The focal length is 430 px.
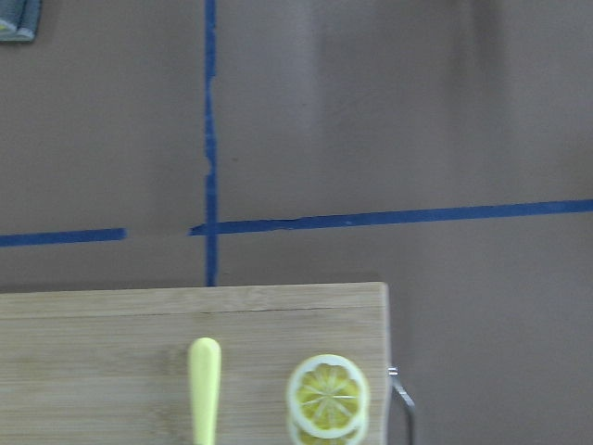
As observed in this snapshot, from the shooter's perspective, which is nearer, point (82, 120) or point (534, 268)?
point (534, 268)

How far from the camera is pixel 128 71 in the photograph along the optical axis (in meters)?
0.371

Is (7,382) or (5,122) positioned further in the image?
(5,122)

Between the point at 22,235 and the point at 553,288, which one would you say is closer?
the point at 553,288

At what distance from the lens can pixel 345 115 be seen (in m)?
0.358

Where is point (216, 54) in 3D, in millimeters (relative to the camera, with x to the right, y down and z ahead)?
(-70, -144, 369)

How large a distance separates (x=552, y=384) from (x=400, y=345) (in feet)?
0.391

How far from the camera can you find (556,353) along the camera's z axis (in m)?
0.331

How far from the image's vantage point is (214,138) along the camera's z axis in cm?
36.1

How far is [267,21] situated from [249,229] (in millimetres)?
181

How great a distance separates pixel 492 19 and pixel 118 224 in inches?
14.13

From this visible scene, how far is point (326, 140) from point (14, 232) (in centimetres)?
27.3

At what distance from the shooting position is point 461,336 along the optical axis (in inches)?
13.17

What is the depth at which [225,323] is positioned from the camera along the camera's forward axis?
331mm

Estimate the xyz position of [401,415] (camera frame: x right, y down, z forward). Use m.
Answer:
(0.079, 0.149, 0.327)

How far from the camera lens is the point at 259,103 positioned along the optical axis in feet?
1.188

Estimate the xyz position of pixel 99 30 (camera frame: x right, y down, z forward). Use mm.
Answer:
(-174, -168, 376)

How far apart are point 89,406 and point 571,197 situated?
0.415 meters

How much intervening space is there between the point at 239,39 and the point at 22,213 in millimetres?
236

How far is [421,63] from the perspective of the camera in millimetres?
360

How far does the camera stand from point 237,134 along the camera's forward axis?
0.360 metres
